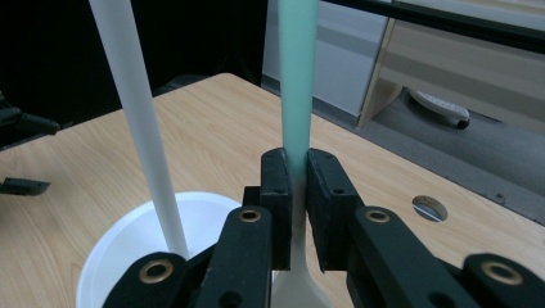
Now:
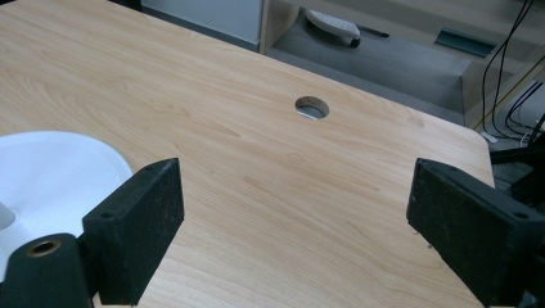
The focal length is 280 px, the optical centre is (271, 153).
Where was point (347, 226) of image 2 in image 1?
out of view
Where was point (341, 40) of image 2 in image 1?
[446, 120]
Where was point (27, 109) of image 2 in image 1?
[197, 171]
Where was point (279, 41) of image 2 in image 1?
[379, 115]
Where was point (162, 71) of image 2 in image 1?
hidden
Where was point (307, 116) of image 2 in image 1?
[424, 216]
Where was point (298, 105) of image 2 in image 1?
[414, 202]
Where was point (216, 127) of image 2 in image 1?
hidden
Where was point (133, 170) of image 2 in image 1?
hidden
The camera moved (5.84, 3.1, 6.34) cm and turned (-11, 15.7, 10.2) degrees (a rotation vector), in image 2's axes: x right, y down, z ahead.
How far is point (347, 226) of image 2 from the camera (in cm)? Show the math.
Match in image 1: out of view, so can't triangulate
Depth by eye: about 28.6 cm
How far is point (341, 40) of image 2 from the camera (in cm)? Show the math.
Match in image 1: (446, 120)
Lens distortion: small
Without the rotation = (446, 120) rotated by (11, -15.7, -10.2) degrees = (346, 48)
Parallax in y = 48 - 40 = 8 px, too small to triangulate
Depth by eye: about 181.8 cm
